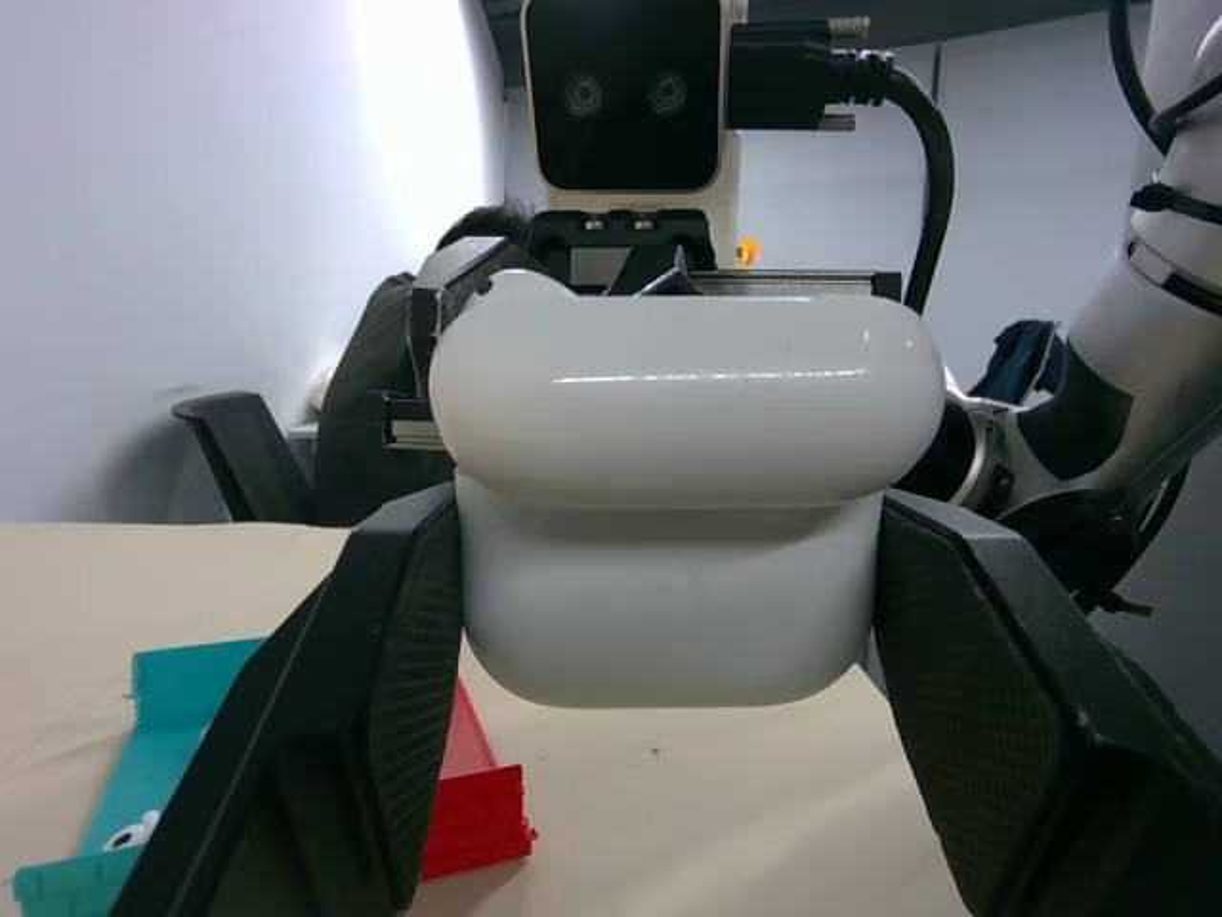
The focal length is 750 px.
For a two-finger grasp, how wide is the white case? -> 4.9 centimeters
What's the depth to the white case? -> 8.1 centimeters
